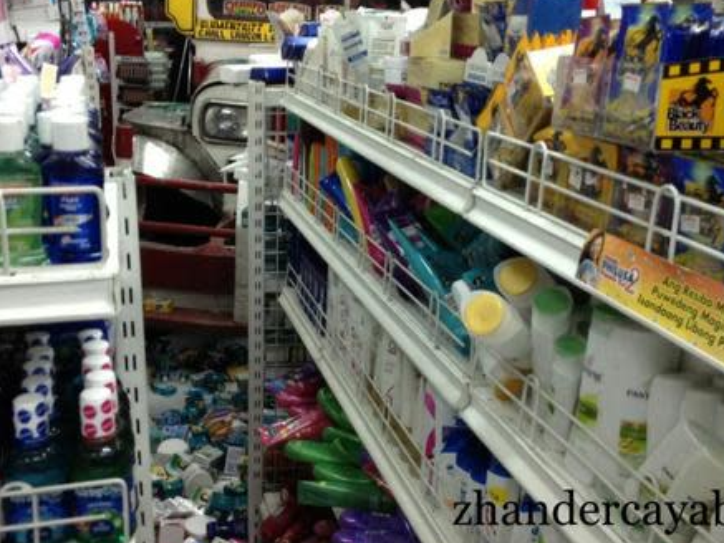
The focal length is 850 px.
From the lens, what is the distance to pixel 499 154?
124 centimetres

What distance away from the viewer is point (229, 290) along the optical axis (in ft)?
11.8

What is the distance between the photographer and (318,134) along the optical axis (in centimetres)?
240

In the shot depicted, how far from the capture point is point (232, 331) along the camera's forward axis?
358 cm

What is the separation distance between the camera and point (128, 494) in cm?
110

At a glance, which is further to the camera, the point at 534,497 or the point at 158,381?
the point at 158,381

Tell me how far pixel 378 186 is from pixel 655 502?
117 cm

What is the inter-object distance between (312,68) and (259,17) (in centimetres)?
302

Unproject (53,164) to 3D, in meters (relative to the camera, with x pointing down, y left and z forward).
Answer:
(-0.13, 0.37, 1.01)

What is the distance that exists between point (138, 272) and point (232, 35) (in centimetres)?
387

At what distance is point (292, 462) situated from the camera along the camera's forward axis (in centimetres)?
271

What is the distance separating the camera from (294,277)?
2.61 metres

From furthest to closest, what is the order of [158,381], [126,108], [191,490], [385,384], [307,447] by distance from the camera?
1. [126,108]
2. [158,381]
3. [191,490]
4. [307,447]
5. [385,384]

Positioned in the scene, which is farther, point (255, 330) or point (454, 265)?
point (255, 330)

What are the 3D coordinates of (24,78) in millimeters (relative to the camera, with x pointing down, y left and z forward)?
(-322, 564, 1404)

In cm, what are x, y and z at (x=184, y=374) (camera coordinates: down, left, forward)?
(43, 73, 353)

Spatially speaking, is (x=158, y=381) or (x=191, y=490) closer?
(x=191, y=490)

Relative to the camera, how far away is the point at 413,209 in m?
1.81

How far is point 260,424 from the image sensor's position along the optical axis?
2.69 meters

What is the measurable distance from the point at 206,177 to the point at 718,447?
373 cm

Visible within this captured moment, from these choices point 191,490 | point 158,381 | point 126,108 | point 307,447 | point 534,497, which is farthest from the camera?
point 126,108

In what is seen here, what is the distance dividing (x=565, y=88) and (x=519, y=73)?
0.44 ft

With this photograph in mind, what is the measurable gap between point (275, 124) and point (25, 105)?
164cm
